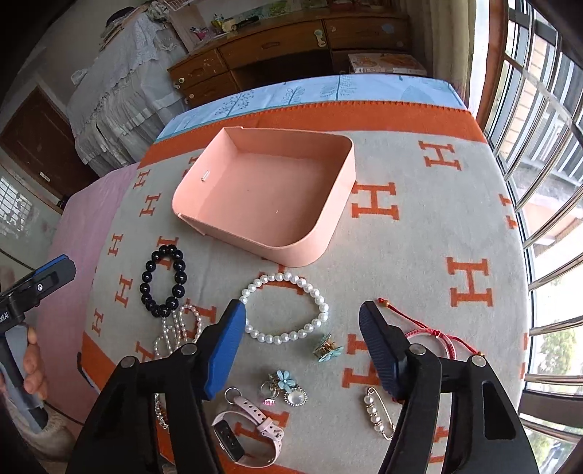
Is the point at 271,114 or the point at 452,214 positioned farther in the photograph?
the point at 271,114

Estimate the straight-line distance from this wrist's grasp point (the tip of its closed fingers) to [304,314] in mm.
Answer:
66

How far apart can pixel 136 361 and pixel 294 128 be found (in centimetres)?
32.2

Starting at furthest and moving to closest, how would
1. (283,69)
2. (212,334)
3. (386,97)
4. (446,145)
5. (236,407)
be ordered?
(283,69) > (386,97) > (446,145) > (236,407) > (212,334)

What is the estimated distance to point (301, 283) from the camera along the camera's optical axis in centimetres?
20.0

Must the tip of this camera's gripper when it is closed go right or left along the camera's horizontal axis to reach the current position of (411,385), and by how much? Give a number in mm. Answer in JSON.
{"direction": "right", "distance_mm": 35}

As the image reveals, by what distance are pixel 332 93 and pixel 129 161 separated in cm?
181.3

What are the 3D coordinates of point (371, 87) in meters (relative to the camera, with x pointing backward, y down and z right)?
(-0.298, -0.282, 0.120)

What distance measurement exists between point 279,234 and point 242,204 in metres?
0.067

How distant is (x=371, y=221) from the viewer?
0.208 meters

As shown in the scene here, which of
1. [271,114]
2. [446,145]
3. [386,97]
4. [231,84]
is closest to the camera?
[446,145]

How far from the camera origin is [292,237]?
0.220 m

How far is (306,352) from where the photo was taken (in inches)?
7.06

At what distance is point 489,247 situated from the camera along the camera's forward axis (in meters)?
0.164

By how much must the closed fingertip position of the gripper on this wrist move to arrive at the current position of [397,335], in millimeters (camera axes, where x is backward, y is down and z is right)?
(47, -2, 38)

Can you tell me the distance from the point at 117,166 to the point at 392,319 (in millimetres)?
2175

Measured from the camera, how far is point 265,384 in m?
0.176

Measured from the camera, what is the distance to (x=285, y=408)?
163mm

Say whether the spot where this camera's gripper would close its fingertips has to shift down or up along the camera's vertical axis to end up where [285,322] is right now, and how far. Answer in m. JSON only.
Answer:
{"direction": "down", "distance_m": 0.027}

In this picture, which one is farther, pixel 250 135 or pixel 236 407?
pixel 250 135

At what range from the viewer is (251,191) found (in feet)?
0.846

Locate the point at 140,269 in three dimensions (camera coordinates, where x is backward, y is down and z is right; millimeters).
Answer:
(-273, 27, -242)

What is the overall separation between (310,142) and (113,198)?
0.885m

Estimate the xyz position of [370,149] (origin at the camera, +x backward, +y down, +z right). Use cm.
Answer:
(-24.2, -12.2, 8.3)

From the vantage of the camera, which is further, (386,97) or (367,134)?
(386,97)

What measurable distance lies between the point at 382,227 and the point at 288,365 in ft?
0.502

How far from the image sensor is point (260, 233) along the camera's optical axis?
0.758 ft
